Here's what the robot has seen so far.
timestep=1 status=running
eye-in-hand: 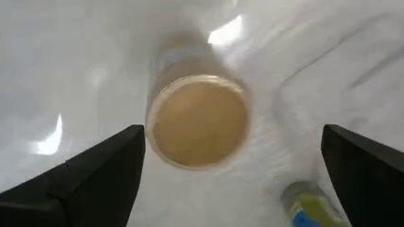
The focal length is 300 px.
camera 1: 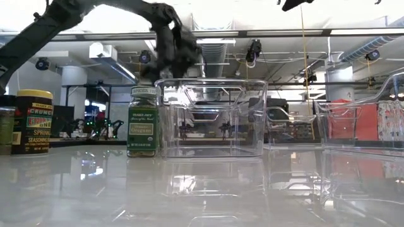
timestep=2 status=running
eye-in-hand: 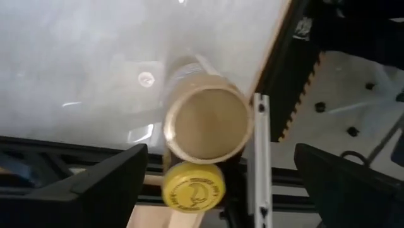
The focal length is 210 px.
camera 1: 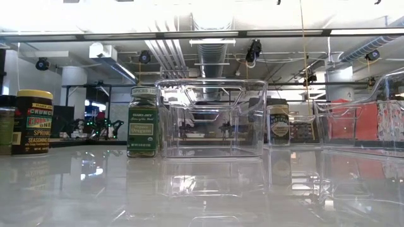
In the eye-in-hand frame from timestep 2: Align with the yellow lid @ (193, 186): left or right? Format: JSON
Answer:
{"answer": "left"}
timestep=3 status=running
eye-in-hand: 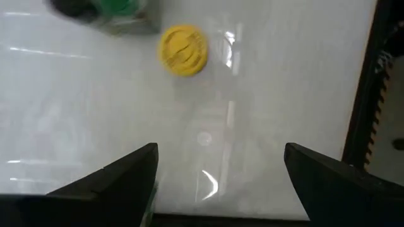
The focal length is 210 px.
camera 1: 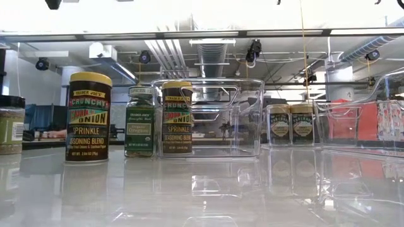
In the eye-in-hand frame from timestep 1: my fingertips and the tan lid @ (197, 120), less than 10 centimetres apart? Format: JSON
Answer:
{"answer": true}
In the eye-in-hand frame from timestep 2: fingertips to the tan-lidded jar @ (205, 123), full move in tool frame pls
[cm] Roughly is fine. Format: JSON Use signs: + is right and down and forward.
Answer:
{"right_cm": -1, "down_cm": -1, "forward_cm": 2}
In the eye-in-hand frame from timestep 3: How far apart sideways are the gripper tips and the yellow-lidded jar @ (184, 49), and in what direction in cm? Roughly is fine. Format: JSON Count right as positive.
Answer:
{"right_cm": -3}
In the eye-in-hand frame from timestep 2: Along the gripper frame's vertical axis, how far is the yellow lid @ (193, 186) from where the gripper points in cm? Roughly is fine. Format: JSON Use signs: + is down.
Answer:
{"down_cm": 5}
